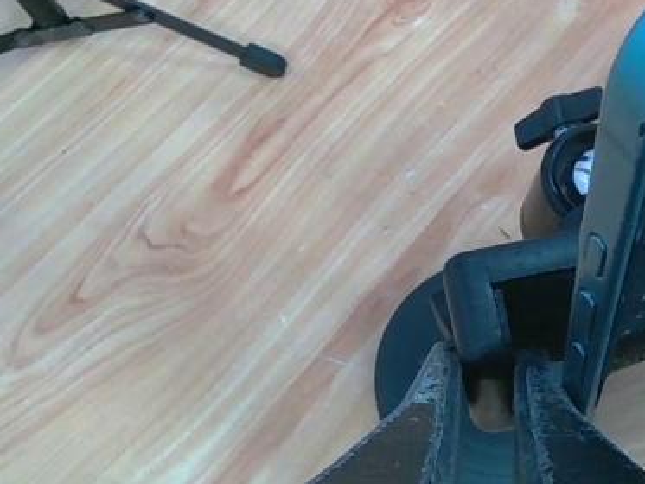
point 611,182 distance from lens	0.071 m
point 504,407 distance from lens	0.128 m
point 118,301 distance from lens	0.374 m
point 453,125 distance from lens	0.382 m
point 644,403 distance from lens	0.144 m
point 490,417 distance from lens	0.131 m
